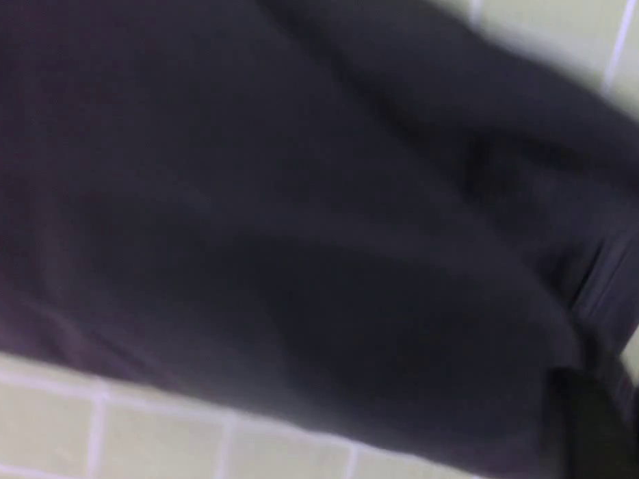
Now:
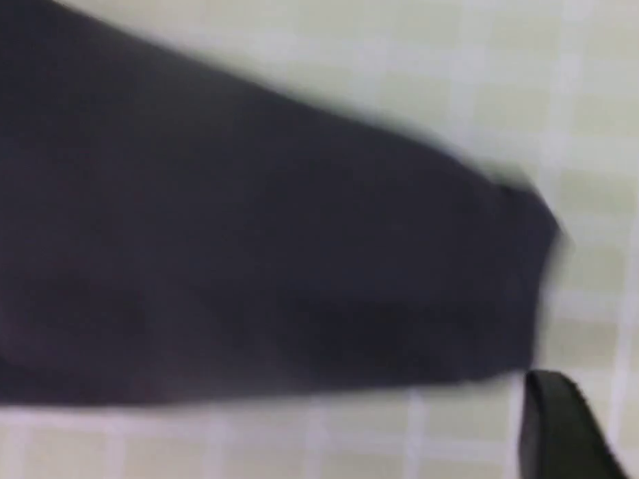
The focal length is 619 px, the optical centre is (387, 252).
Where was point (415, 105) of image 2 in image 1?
out of view
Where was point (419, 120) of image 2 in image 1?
out of view
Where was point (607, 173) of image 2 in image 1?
out of view
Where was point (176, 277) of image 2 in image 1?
[176, 73]
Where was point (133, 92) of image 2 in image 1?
out of view
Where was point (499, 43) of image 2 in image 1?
out of view
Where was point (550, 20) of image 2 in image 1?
out of view
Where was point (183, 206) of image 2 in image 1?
out of view
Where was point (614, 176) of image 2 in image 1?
out of view
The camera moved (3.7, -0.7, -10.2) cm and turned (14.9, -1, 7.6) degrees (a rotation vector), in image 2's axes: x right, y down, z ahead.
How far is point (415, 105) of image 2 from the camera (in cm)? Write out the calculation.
Same point in image 1: out of view, so can't triangulate
Estimated depth: about 28.6 cm
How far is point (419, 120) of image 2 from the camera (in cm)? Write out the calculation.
Same point in image 1: out of view, so can't triangulate
Estimated depth: about 28.7 cm
